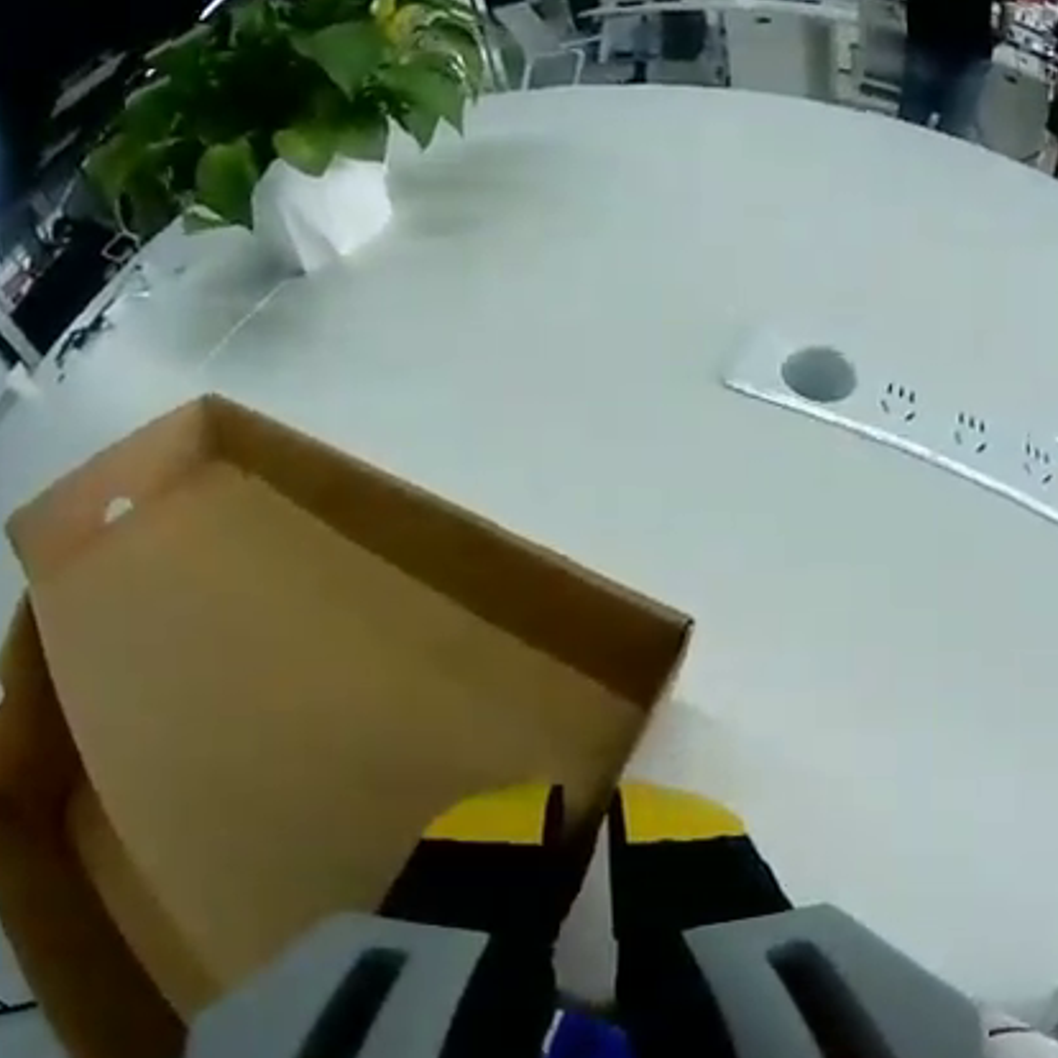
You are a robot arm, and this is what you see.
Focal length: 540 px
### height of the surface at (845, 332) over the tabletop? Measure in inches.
around 0.0 inches

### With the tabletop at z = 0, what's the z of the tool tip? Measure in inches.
around 2.2 inches

